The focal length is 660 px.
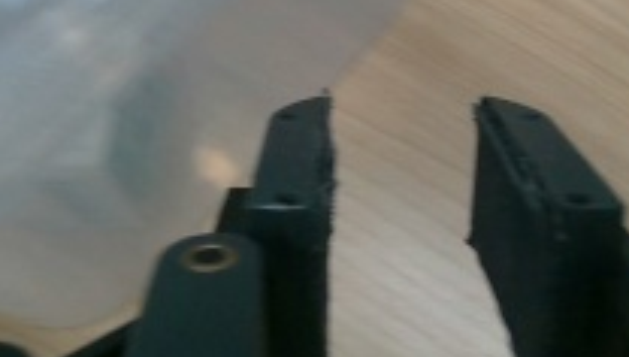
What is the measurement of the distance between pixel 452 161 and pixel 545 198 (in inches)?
5.10

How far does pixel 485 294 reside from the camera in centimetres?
19.0

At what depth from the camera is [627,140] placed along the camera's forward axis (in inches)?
8.07

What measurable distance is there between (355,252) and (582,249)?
0.124 metres

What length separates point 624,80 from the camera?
0.701 ft

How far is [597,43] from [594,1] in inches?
0.73

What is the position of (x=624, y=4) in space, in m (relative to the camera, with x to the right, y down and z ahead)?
(0.111, -0.062, 0.225)

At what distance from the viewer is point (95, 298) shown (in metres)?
0.191

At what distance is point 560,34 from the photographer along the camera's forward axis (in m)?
0.221

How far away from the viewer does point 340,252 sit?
0.197 metres

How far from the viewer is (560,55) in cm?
21.8

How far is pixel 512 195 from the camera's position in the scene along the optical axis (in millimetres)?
85

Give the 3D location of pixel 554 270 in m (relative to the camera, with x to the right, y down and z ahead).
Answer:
(0.028, 0.011, 0.076)

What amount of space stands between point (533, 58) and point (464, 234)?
6.8cm

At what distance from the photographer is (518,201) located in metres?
0.084

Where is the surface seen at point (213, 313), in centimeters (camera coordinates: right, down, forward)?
(-0.9, 1.2, 6.3)
